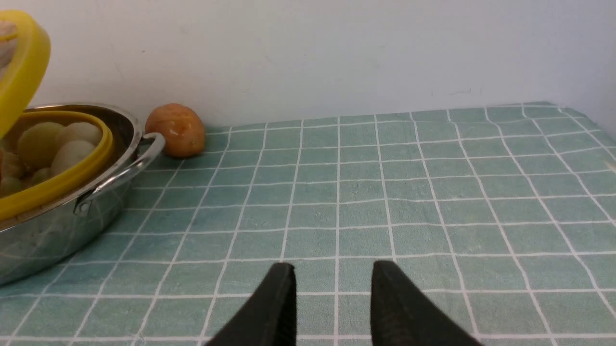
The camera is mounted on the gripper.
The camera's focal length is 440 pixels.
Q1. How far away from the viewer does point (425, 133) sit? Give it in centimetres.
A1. ~47 centimetres

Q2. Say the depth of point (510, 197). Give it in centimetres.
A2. ~36 centimetres

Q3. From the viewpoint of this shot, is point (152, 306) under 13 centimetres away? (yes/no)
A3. no

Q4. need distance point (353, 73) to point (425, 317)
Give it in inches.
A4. ~17 inches

